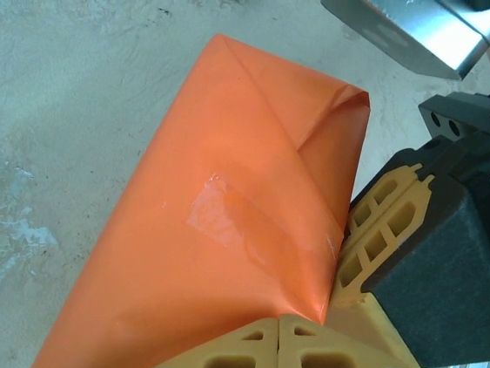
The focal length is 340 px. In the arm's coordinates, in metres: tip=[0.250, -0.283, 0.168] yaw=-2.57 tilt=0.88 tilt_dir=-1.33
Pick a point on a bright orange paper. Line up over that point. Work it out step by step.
Bright orange paper: at (221, 237)
Going straight down, the gripper lands at: (193, 333)
Gap right in the picture ≈ -0.018 m (measured parallel to the ground, though from here the point appears right of the landing spot)
Gap up in the picture ≈ 0.024 m
Picture right, in the arm's axes = (cos(yaw), sin(yaw)) = (cos(-2.57), sin(-2.57)) = (-0.841, -0.541)
Picture up, in the arm's axes = (-sin(yaw), cos(yaw)) = (0.541, -0.841)
Move = gap right × picture right + gap up × picture up = -0.018 × (-0.841, -0.541) + 0.024 × (0.541, -0.841) = (0.028, -0.010) m
Target = tip + move = (0.250, -0.283) + (0.028, -0.010) = (0.278, -0.293) m
Length of the move = √(0.028² + (-0.010)²) = 0.030 m
Lined up before moving (within 0.02 m)? 0.030 ≥ 0.02, so no
